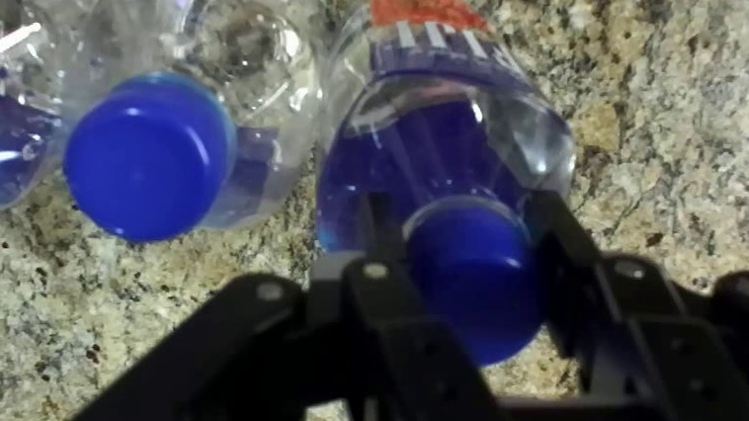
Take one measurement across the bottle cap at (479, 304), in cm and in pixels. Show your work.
Actual size ≈ 3.3 cm
Edge pixels: (459, 207), (491, 363)
Apparent size = √((491 - 459)² + (363 - 207)²) = 159 px
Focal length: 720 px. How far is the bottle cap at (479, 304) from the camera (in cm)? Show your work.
Distance = focal length · actual size / apparent size = 720 · 3.3 / 159 = 14.9 cm
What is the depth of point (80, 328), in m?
0.35
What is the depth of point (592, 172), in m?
0.33
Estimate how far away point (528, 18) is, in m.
0.31
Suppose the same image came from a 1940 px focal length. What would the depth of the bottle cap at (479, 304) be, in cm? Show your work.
Distance = focal length · actual size / apparent size = 1940 · 3.3 / 159 = 40.3 cm
